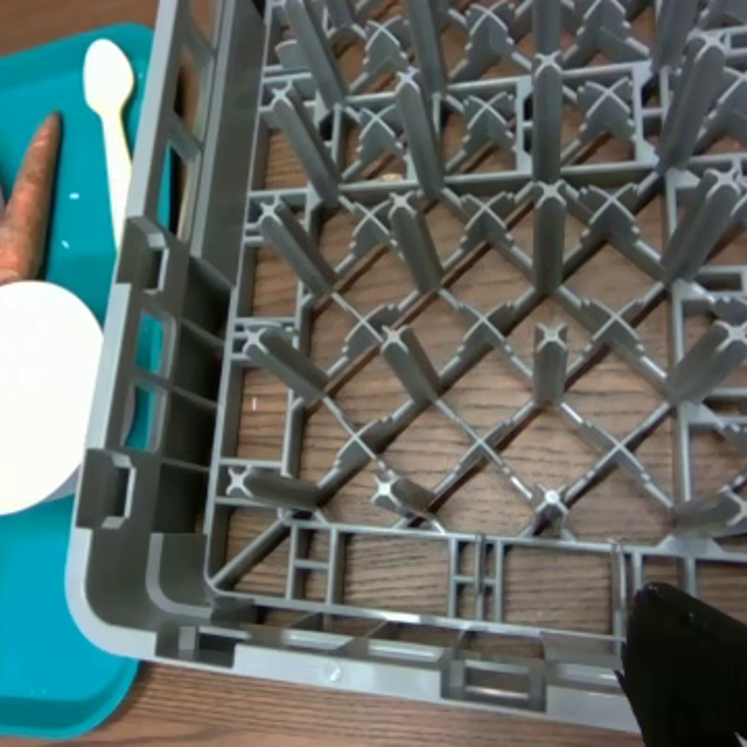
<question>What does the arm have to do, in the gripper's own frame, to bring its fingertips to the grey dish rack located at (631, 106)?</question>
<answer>149 millimeters to the right / 54 millimeters up / 261 millimeters forward.</answer>
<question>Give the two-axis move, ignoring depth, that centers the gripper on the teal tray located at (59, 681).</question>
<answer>126 millimeters to the left / 215 millimeters down.</answer>
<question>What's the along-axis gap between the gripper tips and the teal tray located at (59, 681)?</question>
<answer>Around 172 millimeters.</answer>
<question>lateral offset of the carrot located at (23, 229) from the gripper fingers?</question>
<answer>166 millimeters to the left.</answer>
